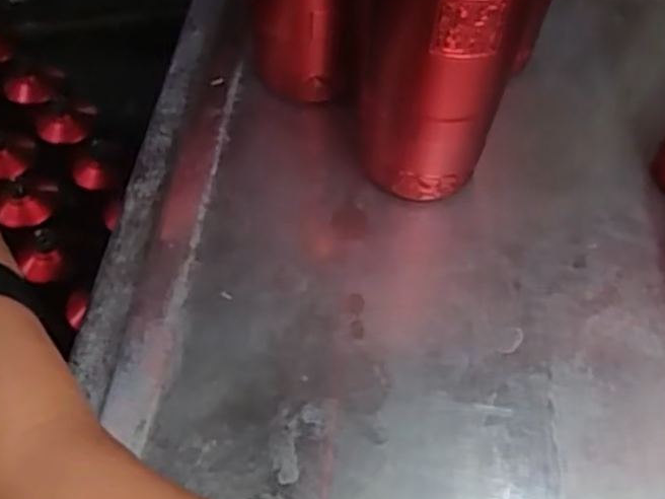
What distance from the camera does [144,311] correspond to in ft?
1.23

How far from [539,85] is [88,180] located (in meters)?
0.70

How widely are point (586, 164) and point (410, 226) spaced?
0.458 ft

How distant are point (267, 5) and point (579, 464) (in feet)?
1.04

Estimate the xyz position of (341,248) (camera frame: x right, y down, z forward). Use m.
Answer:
(0.006, 0.000, 0.403)

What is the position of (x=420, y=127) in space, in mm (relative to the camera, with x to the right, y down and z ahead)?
(48, -65, 373)

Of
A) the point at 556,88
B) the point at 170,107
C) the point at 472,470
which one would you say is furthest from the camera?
the point at 556,88

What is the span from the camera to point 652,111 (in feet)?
1.67

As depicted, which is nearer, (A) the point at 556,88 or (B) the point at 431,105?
(B) the point at 431,105

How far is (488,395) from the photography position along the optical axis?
0.36m

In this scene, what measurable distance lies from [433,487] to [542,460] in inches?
2.22

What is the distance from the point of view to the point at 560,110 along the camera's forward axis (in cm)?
48.5

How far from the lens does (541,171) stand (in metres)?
0.45

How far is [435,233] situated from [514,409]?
4.41 inches

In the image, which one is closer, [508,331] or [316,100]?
[508,331]

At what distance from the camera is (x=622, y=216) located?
42.8cm

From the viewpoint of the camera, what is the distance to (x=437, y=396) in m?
0.36

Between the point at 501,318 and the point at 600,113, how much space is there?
0.20m

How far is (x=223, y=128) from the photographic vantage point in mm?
452

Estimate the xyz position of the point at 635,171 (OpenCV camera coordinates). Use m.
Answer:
(0.208, -0.053, 0.460)

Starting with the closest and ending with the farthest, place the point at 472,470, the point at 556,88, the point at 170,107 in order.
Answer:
the point at 472,470 → the point at 170,107 → the point at 556,88

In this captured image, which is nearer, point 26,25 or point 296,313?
point 296,313

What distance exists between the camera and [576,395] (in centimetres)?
36.2
